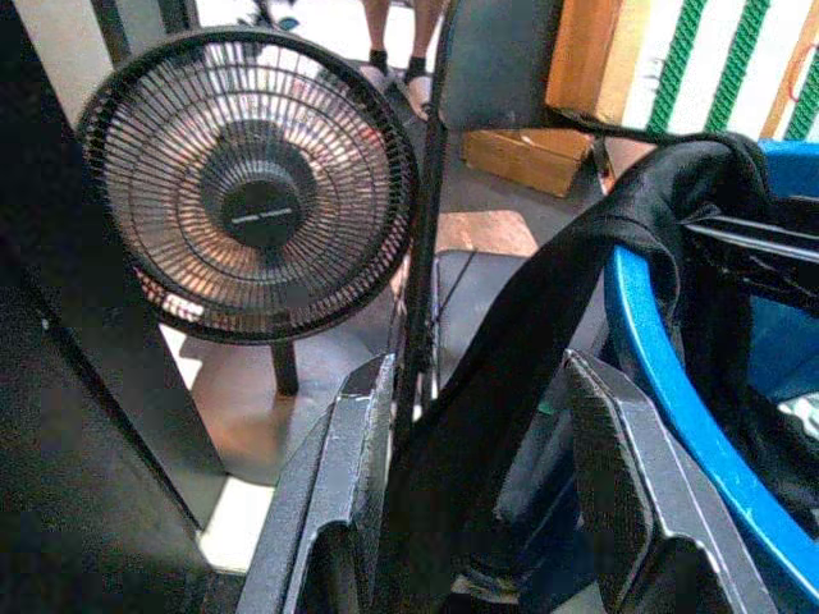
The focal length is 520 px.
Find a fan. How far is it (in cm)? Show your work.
Position in the image: (254, 172)
Edges: (115, 73), (376, 293)
Span in the image = √((376 - 115)² + (293 - 73)²) = 341 px
Real span ≈ 31.4 cm
Depth = focal length · real span / span in the image = 520 · 31.4 / 341 = 47.9 cm
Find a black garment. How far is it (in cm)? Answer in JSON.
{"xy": [458, 425], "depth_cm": 33.1}
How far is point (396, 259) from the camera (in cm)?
56.8
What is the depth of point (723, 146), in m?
0.234
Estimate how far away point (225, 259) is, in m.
0.521
